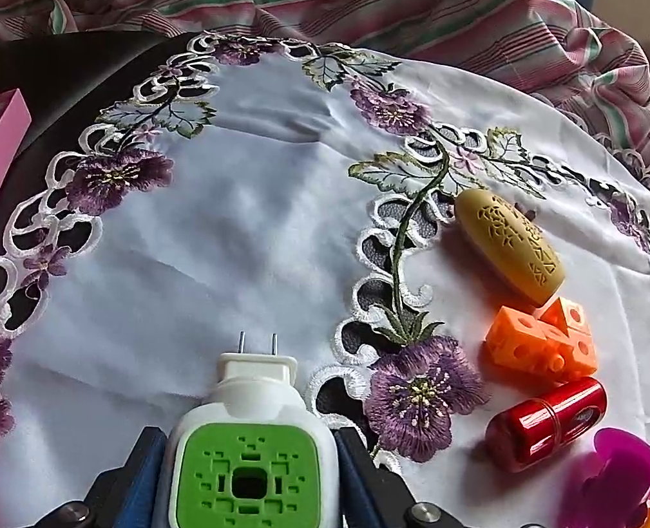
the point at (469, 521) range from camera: 125 mm.
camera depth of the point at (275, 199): 203 mm.
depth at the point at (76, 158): 199 mm.
